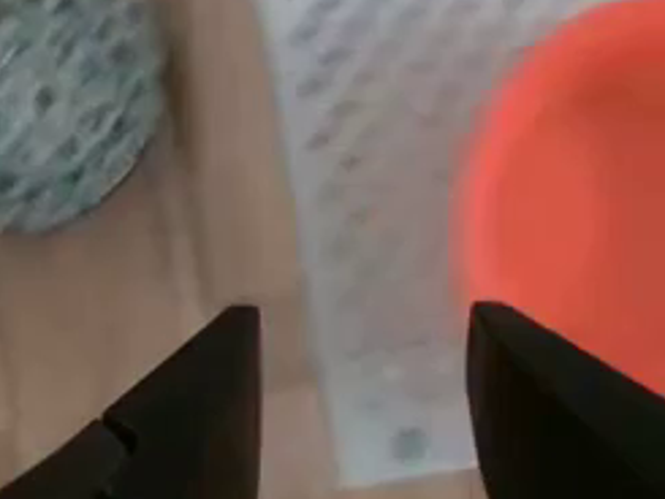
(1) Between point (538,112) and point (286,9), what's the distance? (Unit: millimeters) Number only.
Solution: 80
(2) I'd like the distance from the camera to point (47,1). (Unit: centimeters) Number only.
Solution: 37.3
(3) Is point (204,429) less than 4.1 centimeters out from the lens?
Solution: no
